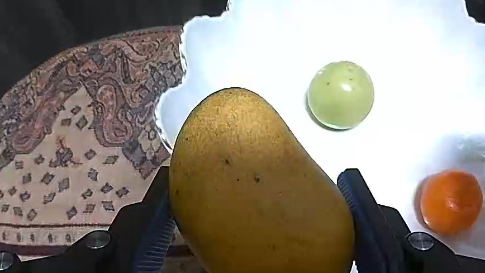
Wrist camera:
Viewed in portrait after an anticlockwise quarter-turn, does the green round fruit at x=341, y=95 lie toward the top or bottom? top
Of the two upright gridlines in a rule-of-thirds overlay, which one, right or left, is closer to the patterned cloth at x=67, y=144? left
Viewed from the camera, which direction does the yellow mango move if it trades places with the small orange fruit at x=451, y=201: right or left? right
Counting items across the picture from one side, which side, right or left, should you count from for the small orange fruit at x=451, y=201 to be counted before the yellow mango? right
